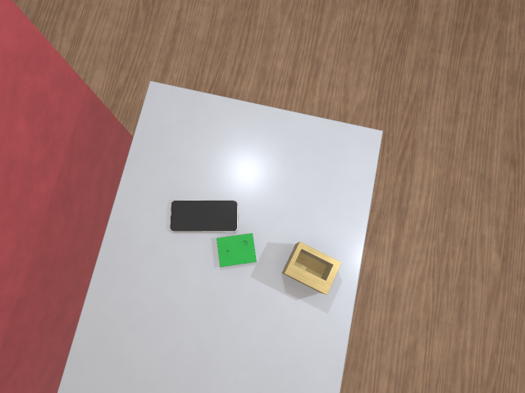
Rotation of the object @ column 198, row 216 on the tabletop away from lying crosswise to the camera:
0°
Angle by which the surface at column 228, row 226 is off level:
0°
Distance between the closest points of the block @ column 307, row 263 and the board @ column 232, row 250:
6.0 cm
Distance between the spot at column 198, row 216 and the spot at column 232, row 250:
10.7 cm
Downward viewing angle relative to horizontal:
79°
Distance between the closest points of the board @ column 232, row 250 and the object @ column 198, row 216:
0.8 cm
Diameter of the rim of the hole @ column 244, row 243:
1.3 cm
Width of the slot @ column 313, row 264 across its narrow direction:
3.6 cm
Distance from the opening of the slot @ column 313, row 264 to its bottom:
6.7 cm
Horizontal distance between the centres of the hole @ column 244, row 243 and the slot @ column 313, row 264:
14.7 cm
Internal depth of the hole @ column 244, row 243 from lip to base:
0.7 cm
